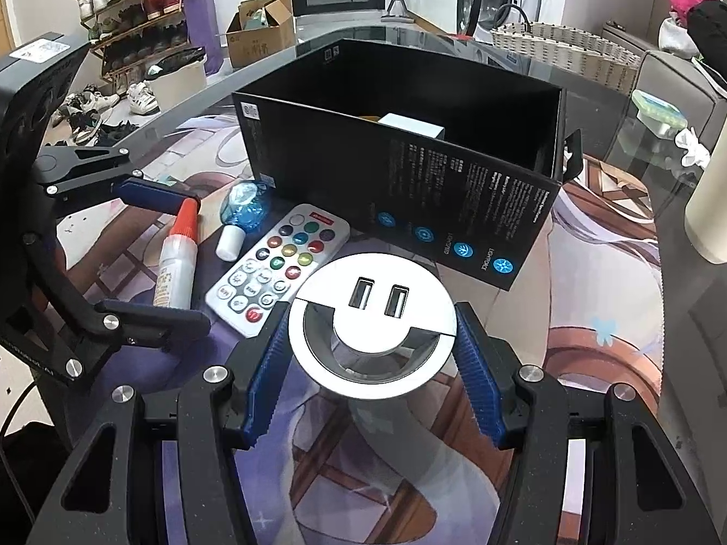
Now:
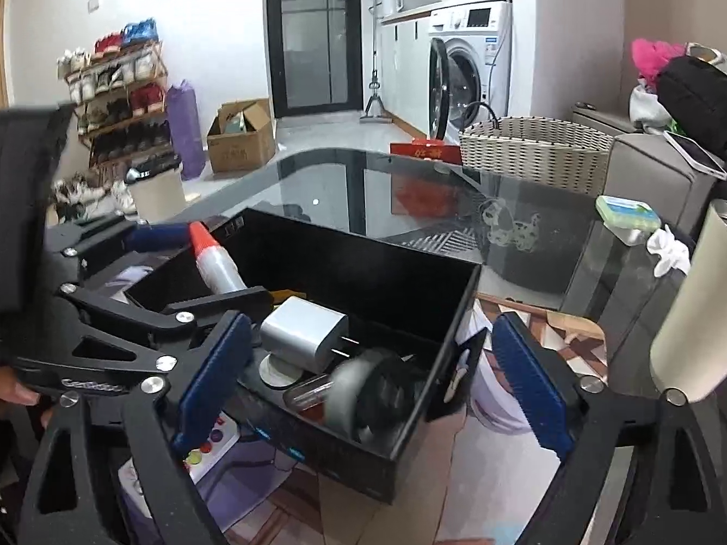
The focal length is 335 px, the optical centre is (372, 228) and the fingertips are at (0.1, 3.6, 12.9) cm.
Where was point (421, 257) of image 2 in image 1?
[507, 83]
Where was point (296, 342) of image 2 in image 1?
[414, 133]
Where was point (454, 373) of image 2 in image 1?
[558, 157]
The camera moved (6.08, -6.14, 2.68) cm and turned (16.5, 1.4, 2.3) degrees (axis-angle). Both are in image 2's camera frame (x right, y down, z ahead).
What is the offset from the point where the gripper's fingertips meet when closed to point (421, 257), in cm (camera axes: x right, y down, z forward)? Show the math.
In image 1: (507, 83)
Lens distortion: too large to triangulate
Depth by eye ≈ 18.9 cm
Right of the camera = (x - centre x) · depth / focal length = (421 - 372) · 18.9 / 335 = 2.8 cm
Down from the camera = (y - centre y) · depth / focal length = (257 - 228) · 18.9 / 335 = 1.6 cm
Offset = (right, down, depth) - fingertips = (2.8, 1.6, 18.9) - (0.1, 3.6, 12.9) = (2.7, -2.0, 6.0) cm
Between the fingers? no
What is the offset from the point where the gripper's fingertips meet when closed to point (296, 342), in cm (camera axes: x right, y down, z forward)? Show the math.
In image 1: (414, 133)
Lens distortion: too large to triangulate
Depth by eye ≈ 18.6 cm
Right of the camera ≈ -4.5 cm
Down from the camera ≈ 6.8 cm
Offset = (right, down, depth) - fingertips = (-4.5, 6.8, 18.6) - (0.1, 3.6, 12.9) = (-4.6, 3.2, 5.7) cm
Between the fingers? no
